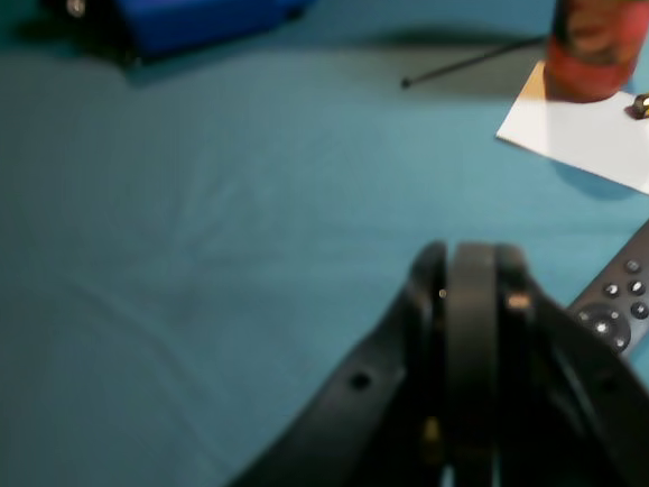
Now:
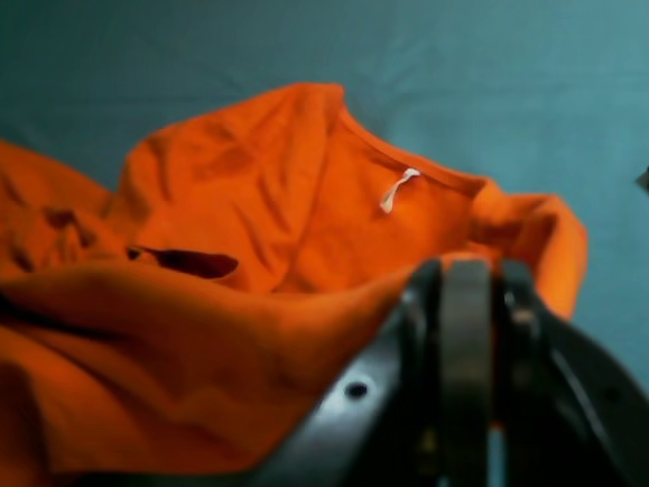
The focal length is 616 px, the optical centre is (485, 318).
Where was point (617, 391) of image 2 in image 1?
on the gripper
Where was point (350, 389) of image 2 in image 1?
on the gripper
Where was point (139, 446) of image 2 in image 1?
out of view
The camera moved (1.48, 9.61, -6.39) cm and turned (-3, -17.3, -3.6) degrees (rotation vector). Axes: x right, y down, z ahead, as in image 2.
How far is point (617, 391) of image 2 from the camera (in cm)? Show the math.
In image 1: it moves with the camera, so can't triangulate
Depth by eye ≈ 8.0 cm
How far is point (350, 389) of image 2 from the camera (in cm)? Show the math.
In image 1: it moves with the camera, so can't triangulate
Depth by eye ≈ 8.1 cm
